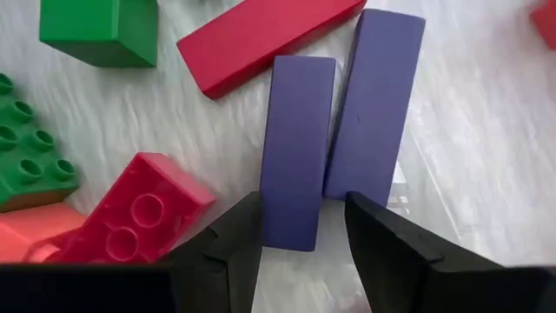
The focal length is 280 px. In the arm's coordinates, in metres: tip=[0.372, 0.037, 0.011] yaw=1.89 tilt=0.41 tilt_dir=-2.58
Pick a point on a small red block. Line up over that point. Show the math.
Small red block: pixel (267, 27)
Going straight down, the gripper lands at: (306, 204)
Offset right in the picture ≈ -0.015 m
Offset up in the picture ≈ 0.069 m
Picture right, in the arm's axes = (cos(yaw), sin(yaw)) = (cos(1.89), sin(1.89)) = (-0.314, 0.949)
Picture up, in the arm's axes = (-sin(yaw), cos(yaw)) = (-0.949, -0.314)
Move = offset right * picture right + offset up * picture up = -0.015 * (-0.314, 0.949) + 0.069 * (-0.949, -0.314) = (-0.061, -0.036) m
Target = tip + move = (0.372, 0.037) + (-0.061, -0.036) = (0.311, 0.001) m
Distance to move = sqrt((-0.061)^2 + (-0.036)^2) = 0.071 m
Lined up before the move (within 0.02 m)? 0.071 >= 0.02, so no
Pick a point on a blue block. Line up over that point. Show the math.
Blue block: pixel (296, 139)
Going straight down, the gripper lands at: (306, 204)
Offset right in the picture ≈ -0.003 m
Offset up in the picture ≈ 0.025 m
Picture right, in the arm's axes = (cos(yaw), sin(yaw)) = (cos(1.89), sin(1.89)) = (-0.314, 0.949)
Picture up, in the arm's axes = (-sin(yaw), cos(yaw)) = (-0.949, -0.314)
Move = offset right * picture right + offset up * picture up = -0.003 * (-0.314, 0.949) + 0.025 * (-0.949, -0.314) = (-0.023, -0.011) m
Target = tip + move = (0.372, 0.037) + (-0.023, -0.011) = (0.349, 0.026) m
Distance to move = sqrt((-0.023)^2 + (-0.011)^2) = 0.025 m
Lined up before the move (within 0.02 m)? 0.025 >= 0.02, so no
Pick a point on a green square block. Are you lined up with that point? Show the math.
Green square block: pixel (102, 30)
Going straight down, the gripper lands at: (306, 204)
Offset right in the picture ≈ -0.071 m
Offset up in the picture ≈ 0.062 m
Picture right, in the arm's axes = (cos(yaw), sin(yaw)) = (cos(1.89), sin(1.89)) = (-0.314, 0.949)
Picture up, in the arm's axes = (-sin(yaw), cos(yaw)) = (-0.949, -0.314)
Move = offset right * picture right + offset up * picture up = -0.071 * (-0.314, 0.949) + 0.062 * (-0.949, -0.314) = (-0.037, -0.087) m
Target = tip + move = (0.372, 0.037) + (-0.037, -0.087) = (0.335, -0.050) m
Distance to move = sqrt((-0.037)^2 + (-0.087)^2) = 0.095 m
Lined up (within 0.02 m)? 0.095 >= 0.02, so no
